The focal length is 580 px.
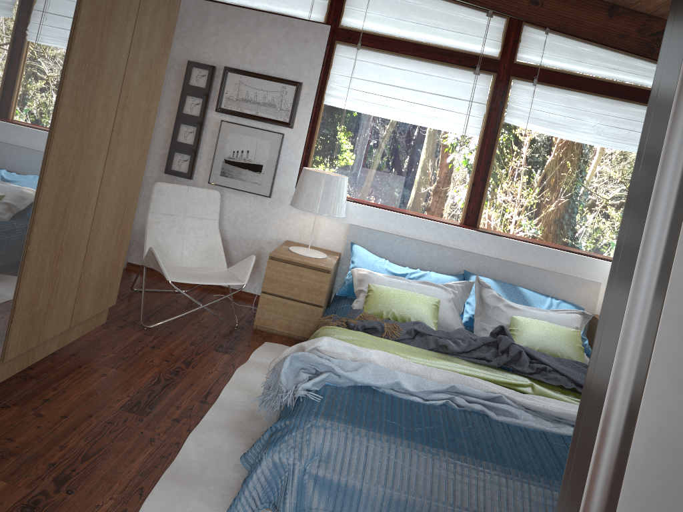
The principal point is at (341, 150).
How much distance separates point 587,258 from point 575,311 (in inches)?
20.1

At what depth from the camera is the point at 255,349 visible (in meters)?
3.51

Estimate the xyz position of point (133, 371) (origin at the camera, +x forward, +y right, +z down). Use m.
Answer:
(2.89, -1.03, 1.10)

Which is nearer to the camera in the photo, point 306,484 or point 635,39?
point 306,484

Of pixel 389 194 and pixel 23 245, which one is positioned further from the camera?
pixel 389 194

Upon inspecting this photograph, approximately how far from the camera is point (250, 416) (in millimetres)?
2644

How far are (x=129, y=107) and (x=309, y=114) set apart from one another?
1.85m

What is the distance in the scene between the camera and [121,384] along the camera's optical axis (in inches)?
108

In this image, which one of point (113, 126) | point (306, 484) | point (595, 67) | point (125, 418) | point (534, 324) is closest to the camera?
point (306, 484)

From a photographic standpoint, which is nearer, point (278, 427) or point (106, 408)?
point (278, 427)

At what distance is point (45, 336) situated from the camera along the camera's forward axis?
2.48 metres

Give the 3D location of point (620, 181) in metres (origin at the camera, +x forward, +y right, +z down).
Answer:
(4.37, 2.09, 0.23)

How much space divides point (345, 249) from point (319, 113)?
108cm

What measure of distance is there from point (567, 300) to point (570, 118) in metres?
1.34

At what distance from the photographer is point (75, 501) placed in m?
1.90

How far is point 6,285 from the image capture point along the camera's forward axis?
2160mm

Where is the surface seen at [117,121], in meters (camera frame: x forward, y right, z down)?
(2.69, -1.03, -0.14)

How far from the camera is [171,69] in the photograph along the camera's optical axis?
15.0 feet

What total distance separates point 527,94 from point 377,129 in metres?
1.17

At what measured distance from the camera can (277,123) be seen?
175 inches

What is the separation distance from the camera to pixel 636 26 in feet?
14.4

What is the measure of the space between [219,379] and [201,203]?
1429 millimetres

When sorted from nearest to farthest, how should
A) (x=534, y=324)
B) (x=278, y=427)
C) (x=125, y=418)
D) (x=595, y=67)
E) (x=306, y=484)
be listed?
(x=306, y=484)
(x=278, y=427)
(x=125, y=418)
(x=534, y=324)
(x=595, y=67)
